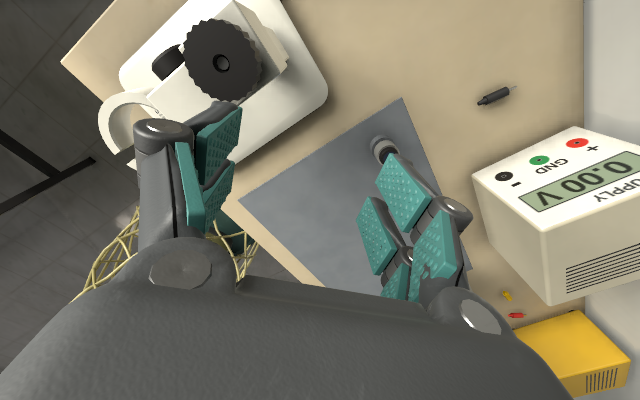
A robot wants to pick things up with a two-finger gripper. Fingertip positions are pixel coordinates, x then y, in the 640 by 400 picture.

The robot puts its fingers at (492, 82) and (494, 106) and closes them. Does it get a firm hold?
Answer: Yes

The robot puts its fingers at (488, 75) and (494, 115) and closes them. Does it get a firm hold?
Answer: Yes

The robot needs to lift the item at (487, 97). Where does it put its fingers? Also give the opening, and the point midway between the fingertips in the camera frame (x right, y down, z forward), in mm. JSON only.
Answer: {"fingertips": [[492, 82], [497, 104]], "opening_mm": 35, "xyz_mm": [249, -151, 339]}

